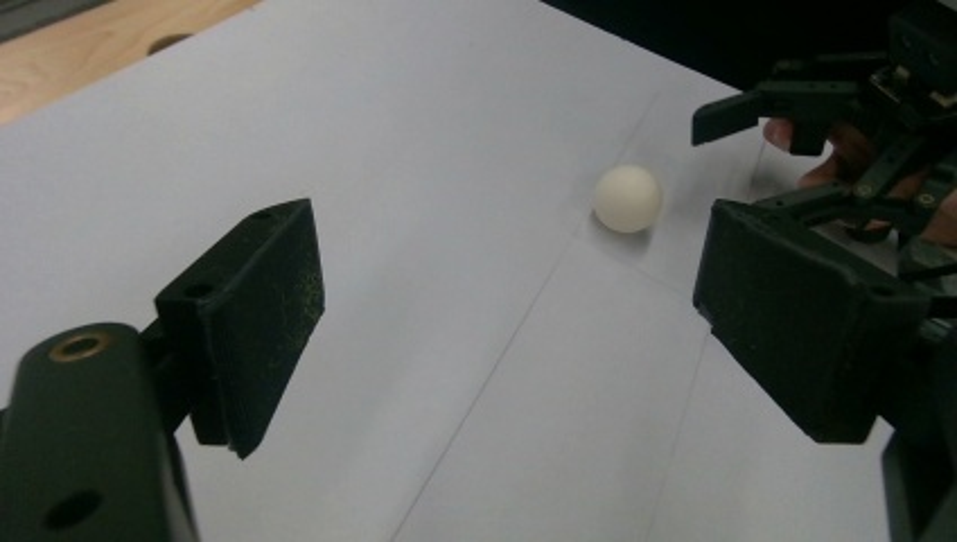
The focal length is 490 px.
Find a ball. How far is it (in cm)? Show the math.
Position in the image: (630, 202)
Opposite edges: (620, 234), (634, 165)
Apparent span = sqrt((634 - 620)**2 + (234 - 165)**2) = 70 px
Physical span ~ 4.0 cm
Distance = focal length * physical span / apparent span = 490 * 4.0 / 70 = 28.0 cm
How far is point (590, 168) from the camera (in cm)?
33.8
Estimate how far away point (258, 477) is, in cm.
19.2
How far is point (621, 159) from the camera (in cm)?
34.9
